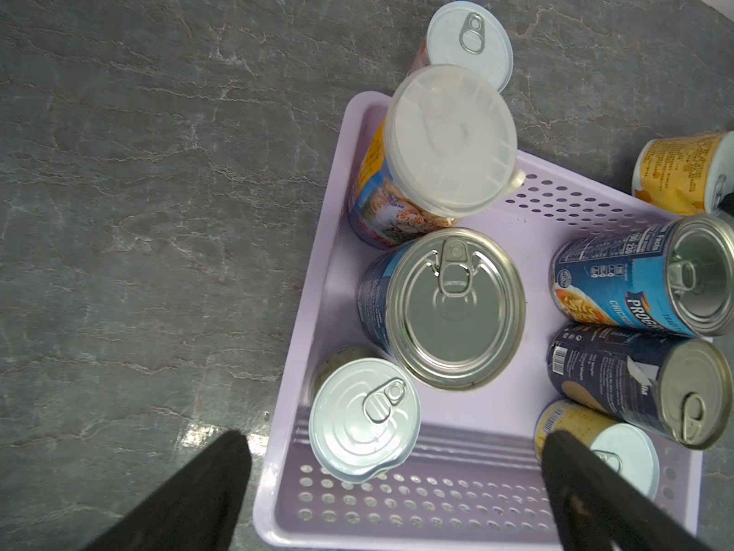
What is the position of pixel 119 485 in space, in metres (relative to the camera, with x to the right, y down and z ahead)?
(-0.175, 0.140, 0.237)

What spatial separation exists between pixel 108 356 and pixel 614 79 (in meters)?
0.558

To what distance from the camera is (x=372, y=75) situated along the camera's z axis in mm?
284

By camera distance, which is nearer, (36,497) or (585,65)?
(36,497)

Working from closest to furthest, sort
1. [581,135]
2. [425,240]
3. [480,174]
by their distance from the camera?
1. [480,174]
2. [425,240]
3. [581,135]

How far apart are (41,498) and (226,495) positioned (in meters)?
0.240

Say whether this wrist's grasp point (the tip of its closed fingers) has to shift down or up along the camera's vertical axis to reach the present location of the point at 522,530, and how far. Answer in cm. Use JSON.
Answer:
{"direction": "down", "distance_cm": 12.5}

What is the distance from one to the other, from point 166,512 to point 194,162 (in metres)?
0.243

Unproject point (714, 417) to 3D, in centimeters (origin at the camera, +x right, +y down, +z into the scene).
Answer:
(25.5, 9.8, 20.8)

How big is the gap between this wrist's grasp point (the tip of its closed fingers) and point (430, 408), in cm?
20.5

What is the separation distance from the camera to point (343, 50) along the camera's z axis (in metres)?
0.280

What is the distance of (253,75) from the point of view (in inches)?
10.42

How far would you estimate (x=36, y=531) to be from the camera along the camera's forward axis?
0.228 meters

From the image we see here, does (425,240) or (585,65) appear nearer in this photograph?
(425,240)

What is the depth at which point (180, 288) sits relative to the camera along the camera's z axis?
0.818 ft

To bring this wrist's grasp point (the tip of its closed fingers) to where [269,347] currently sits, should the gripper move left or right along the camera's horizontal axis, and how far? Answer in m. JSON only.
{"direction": "left", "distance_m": 0.085}

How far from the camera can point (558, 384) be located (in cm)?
28.9

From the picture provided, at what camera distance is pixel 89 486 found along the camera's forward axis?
234mm

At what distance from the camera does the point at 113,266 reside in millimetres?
242

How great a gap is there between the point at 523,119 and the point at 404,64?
13.6cm

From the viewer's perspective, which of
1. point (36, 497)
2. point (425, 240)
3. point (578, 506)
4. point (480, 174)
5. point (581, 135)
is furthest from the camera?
point (581, 135)

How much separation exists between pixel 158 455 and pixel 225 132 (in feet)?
0.777

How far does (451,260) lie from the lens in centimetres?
17.3

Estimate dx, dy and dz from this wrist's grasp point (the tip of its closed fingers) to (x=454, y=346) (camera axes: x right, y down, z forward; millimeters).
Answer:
(42, -12, 74)

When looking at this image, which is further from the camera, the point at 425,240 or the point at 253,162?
the point at 253,162

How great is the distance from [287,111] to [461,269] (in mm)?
200

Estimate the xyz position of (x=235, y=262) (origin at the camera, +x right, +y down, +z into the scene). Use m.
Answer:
(-0.104, -0.010, 0.257)
